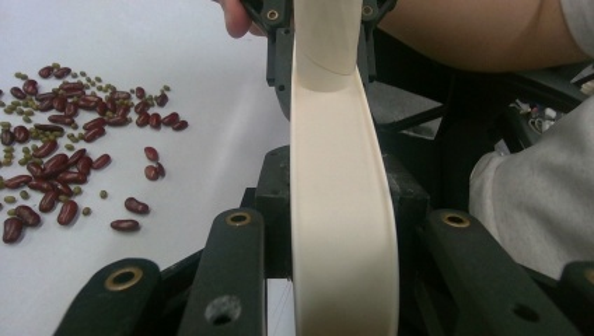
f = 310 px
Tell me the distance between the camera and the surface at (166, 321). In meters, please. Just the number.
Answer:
0.062
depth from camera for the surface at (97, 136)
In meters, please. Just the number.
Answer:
0.231
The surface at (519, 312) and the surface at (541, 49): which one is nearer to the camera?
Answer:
surface at (519, 312)
